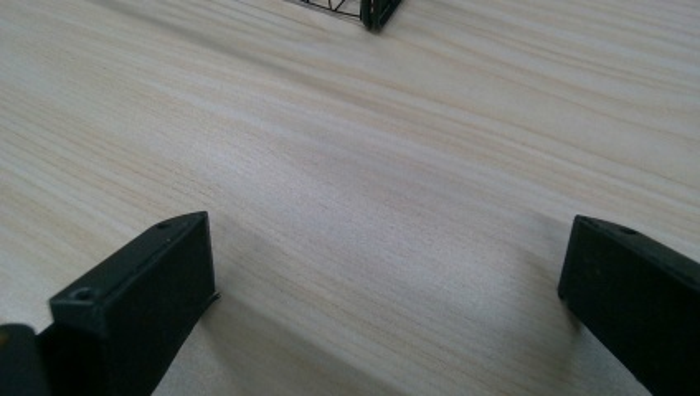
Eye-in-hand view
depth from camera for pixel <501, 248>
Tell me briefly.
Around 137 mm.
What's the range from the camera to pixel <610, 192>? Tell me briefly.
Around 145 mm.
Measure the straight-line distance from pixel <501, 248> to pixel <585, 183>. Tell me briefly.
I get 48 mm.
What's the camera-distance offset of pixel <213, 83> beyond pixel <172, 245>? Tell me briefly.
About 101 mm further away.
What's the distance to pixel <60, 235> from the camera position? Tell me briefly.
Somewhere near 146 mm.
